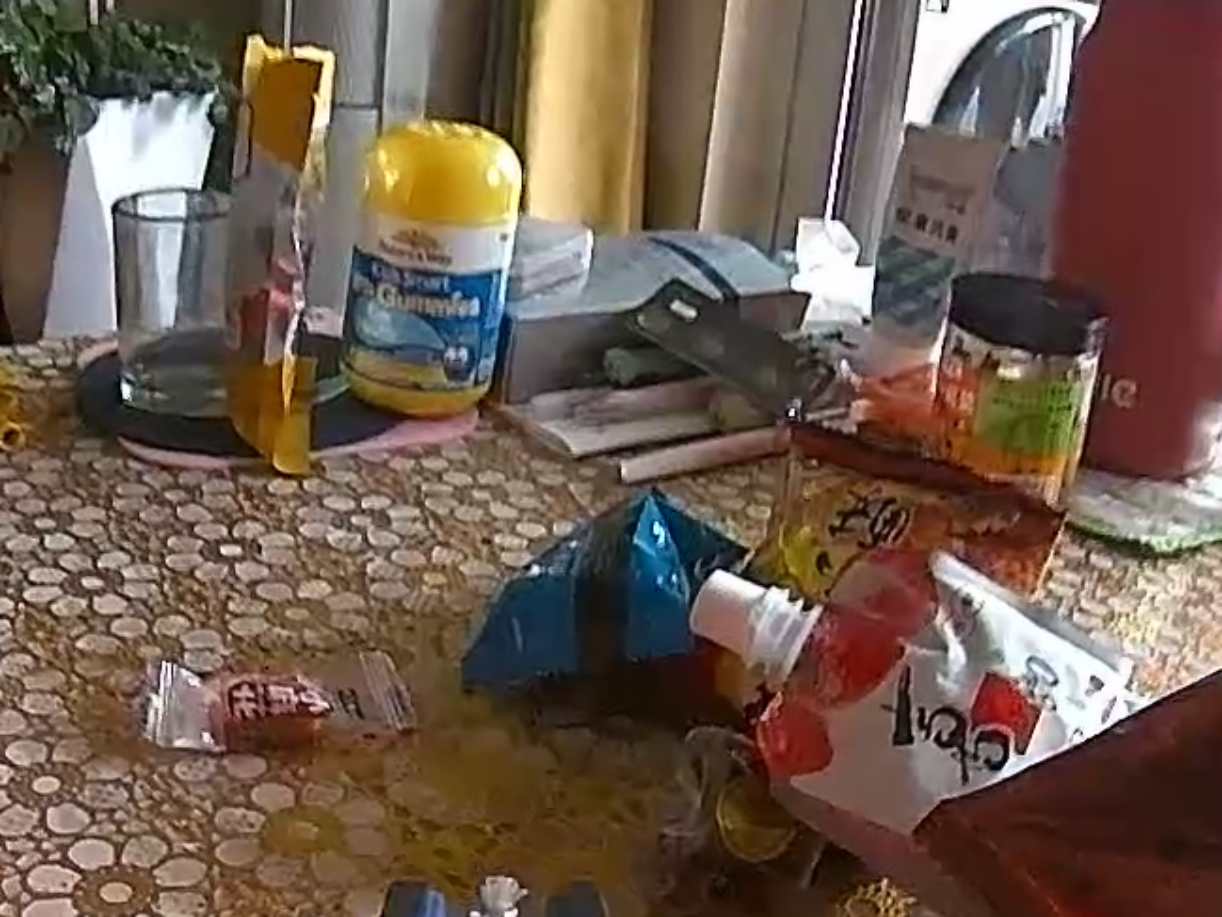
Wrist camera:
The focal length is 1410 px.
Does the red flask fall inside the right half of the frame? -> Yes.
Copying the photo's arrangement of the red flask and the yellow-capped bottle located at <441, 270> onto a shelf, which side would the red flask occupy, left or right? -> Right.
